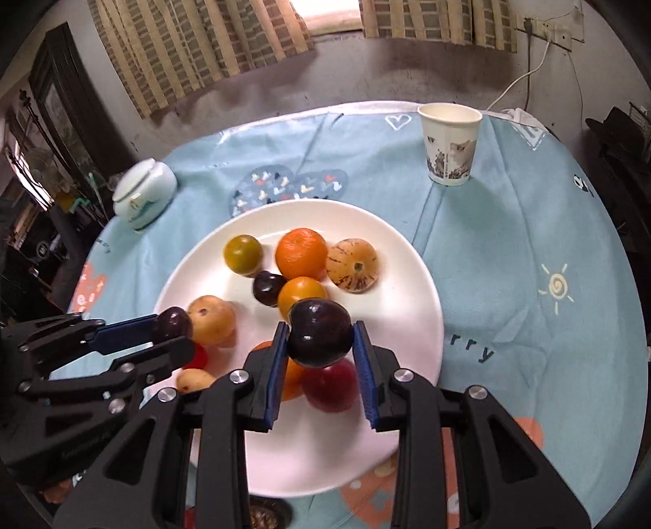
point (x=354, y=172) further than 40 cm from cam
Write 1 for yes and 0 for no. 0
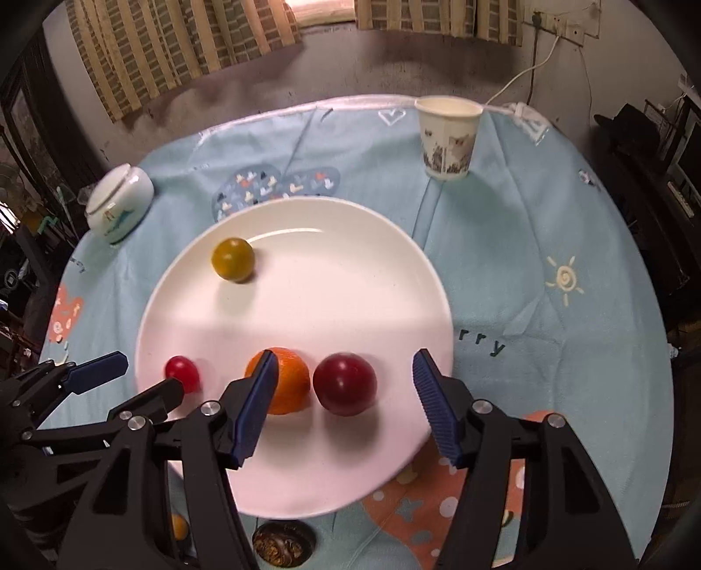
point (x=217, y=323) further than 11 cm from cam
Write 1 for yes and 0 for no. 1
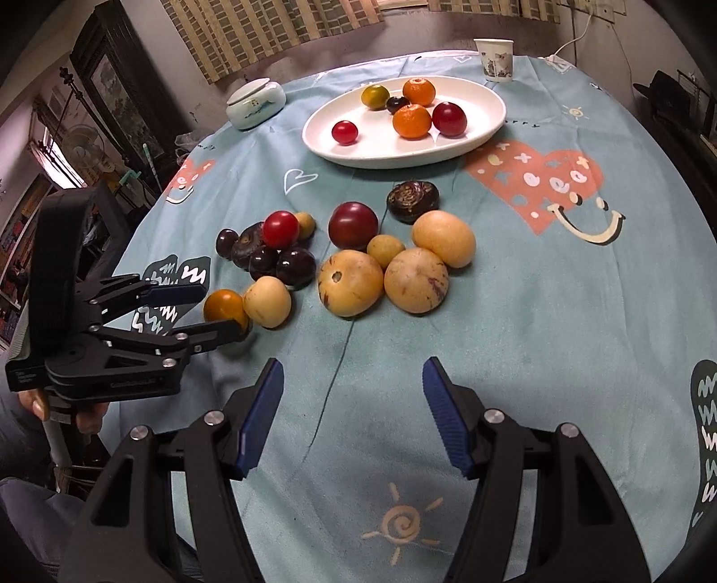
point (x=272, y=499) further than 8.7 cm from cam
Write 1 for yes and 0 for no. 1
